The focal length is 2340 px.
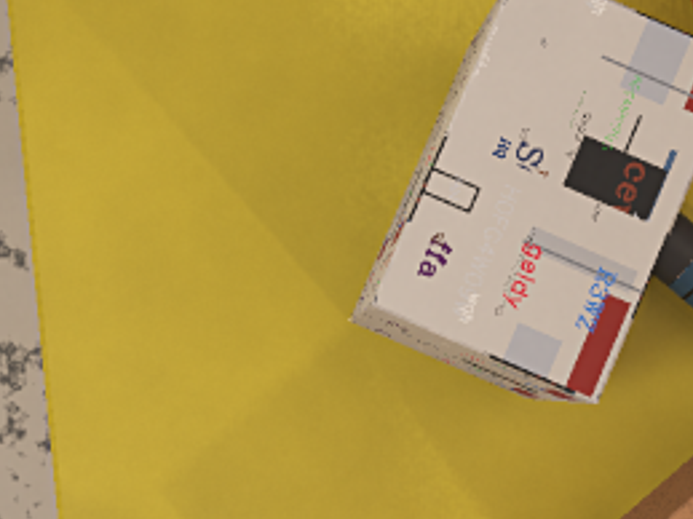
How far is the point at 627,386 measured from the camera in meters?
0.75

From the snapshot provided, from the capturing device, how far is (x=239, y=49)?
754mm

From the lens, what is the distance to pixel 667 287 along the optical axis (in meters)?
0.76

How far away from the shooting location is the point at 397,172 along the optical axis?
75.4cm
